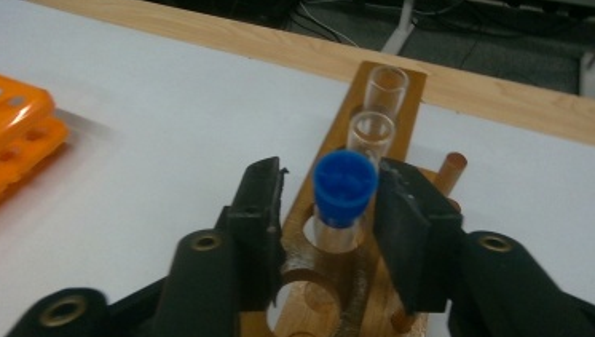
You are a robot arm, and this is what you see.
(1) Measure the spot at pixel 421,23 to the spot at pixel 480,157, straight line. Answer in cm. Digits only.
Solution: 164.6
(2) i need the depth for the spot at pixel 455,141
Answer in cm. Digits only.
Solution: 26.9
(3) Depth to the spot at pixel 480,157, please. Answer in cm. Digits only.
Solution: 25.8
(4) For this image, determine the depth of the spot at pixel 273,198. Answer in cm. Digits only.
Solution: 8.3
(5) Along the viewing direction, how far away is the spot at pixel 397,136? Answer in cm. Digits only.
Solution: 15.1
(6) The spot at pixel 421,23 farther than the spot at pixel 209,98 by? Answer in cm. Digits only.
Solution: 136.9
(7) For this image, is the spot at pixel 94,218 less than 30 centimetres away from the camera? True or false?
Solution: True.
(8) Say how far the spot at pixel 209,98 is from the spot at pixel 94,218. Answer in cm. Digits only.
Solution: 13.6
